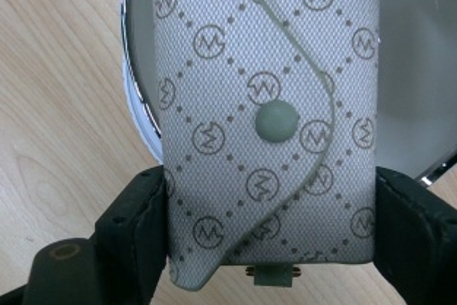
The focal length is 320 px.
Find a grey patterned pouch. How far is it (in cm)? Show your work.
Pixel: (267, 54)
Edges: (162, 140), (374, 140)
Size in pixels = 374 − 162 = 212 px
Real size ≈ 5.4 cm
Depth = focal length × real size ÷ size in pixels = 320 × 5.4 ÷ 212 = 8.2 cm
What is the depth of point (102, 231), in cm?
6.7
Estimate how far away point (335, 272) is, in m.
0.200
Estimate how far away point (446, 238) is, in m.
0.065
